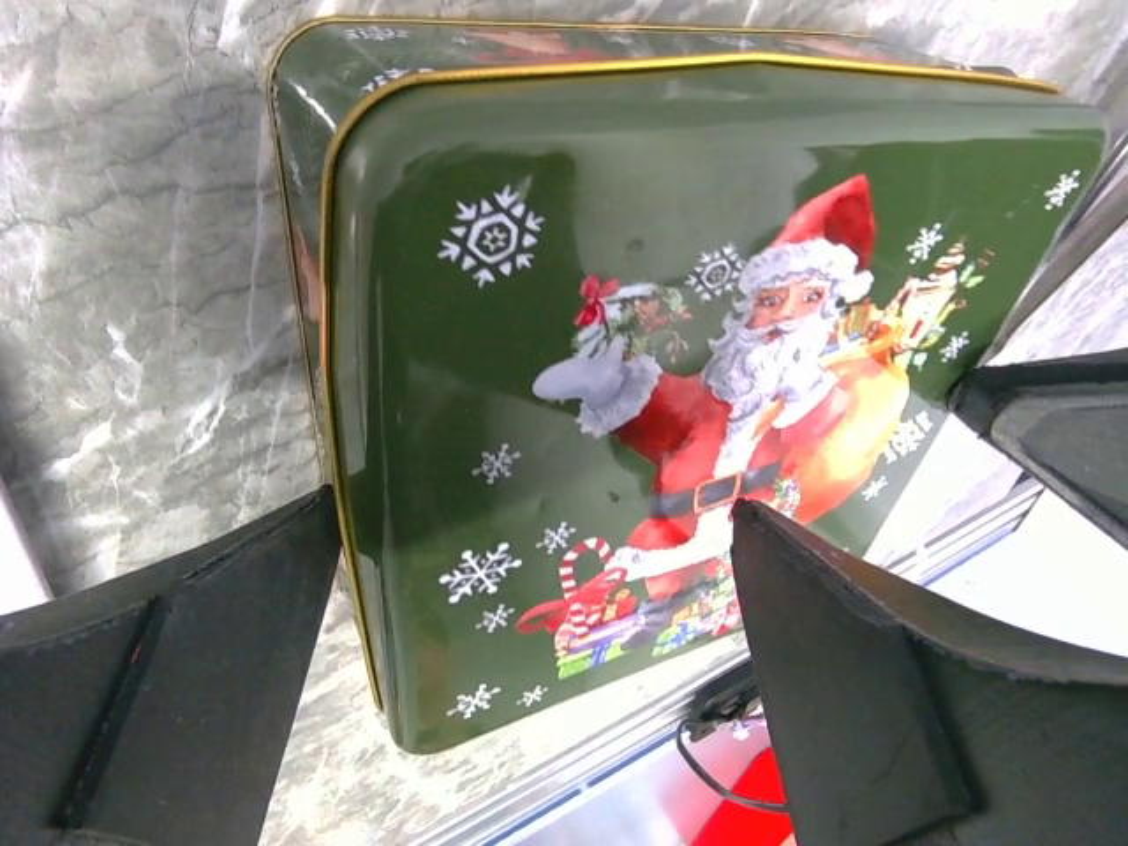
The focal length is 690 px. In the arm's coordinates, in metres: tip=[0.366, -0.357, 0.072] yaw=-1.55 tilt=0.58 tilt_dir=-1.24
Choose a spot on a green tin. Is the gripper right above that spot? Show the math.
Green tin: at (631, 277)
Spot straight below the gripper: (534, 509)
Gap right in the image: about 0.015 m
Gap up in the image: about 0.057 m
Image right, in the arm's axes = (cos(yaw), sin(yaw)) = (cos(-1.55), sin(-1.55)) = (0.021, -1.000)
Image up, in the arm's axes = (-sin(yaw), cos(yaw)) = (1.000, 0.021)
Move = gap right * image right + gap up * image up = 0.015 * (0.021, -1.000) + 0.057 * (1.000, 0.021) = (0.057, -0.014) m
New position = tip + move = (0.366, -0.357) + (0.057, -0.014) = (0.423, -0.371) m
Distance to move = sqrt(0.057^2 + (-0.014)^2) = 0.059 m
Lined up (within 0.02 m)? 0.059 >= 0.02, so no
